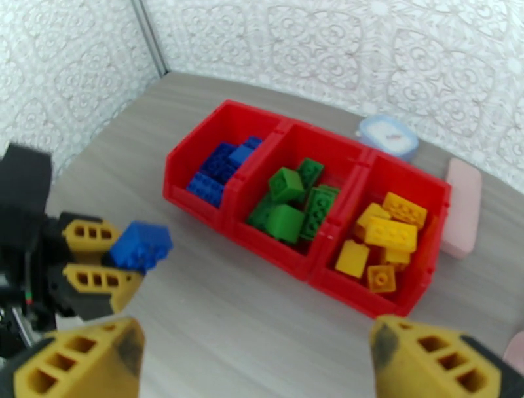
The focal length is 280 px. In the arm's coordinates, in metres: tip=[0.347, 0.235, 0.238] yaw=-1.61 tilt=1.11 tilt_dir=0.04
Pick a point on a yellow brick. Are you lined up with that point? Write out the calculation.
Yellow brick: pixel (388, 234)
Going straight down, the gripper lands at: (293, 359)
Gap right in the image ~ 0.120 m
Gap up in the image ~ 0.126 m
Image right, in the arm's axes = (cos(yaw), sin(yaw)) = (cos(-1.61), sin(-1.61)) = (-0.039, -0.999)
Image up, in the arm's axes = (-sin(yaw), cos(yaw)) = (0.999, -0.039)
Move = gap right * image right + gap up * image up = 0.120 * (-0.039, -0.999) + 0.126 * (0.999, -0.039) = (0.121, -0.125) m
Target = tip + move = (0.347, 0.235) + (0.121, -0.125) = (0.468, 0.110) m
Distance to move = sqrt(0.121**2 + (-0.125)**2) = 0.174 m
Lined up (within 0.02 m)? 0.174 >= 0.02, so no
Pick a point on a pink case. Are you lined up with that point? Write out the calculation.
Pink case: pixel (464, 179)
Going straight down, the gripper lands at: (293, 359)
Gap right in the image ~ 0.290 m
Gap up in the image ~ 0.208 m
Image right, in the arm's axes = (cos(yaw), sin(yaw)) = (cos(-1.61), sin(-1.61)) = (-0.039, -0.999)
Image up, in the arm's axes = (-sin(yaw), cos(yaw)) = (0.999, -0.039)
Move = gap right * image right + gap up * image up = 0.290 * (-0.039, -0.999) + 0.208 * (0.999, -0.039) = (0.196, -0.298) m
Target = tip + move = (0.347, 0.235) + (0.196, -0.298) = (0.543, -0.063) m
Distance to move = sqrt(0.196**2 + (-0.298)**2) = 0.357 m
Lined up (within 0.02 m)? 0.357 >= 0.02, so no
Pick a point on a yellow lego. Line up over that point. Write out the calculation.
Yellow lego: pixel (352, 260)
Going straight down, the gripper lands at: (293, 359)
Gap right in the image ~ 0.073 m
Gap up in the image ~ 0.104 m
Image right, in the arm's axes = (cos(yaw), sin(yaw)) = (cos(-1.61), sin(-1.61)) = (-0.039, -0.999)
Image up, in the arm's axes = (-sin(yaw), cos(yaw)) = (0.999, -0.039)
Move = gap right * image right + gap up * image up = 0.073 * (-0.039, -0.999) + 0.104 * (0.999, -0.039) = (0.101, -0.077) m
Target = tip + move = (0.347, 0.235) + (0.101, -0.077) = (0.448, 0.158) m
Distance to move = sqrt(0.101**2 + (-0.077)**2) = 0.127 m
Lined up already (within 0.02 m)? 0.127 >= 0.02, so no
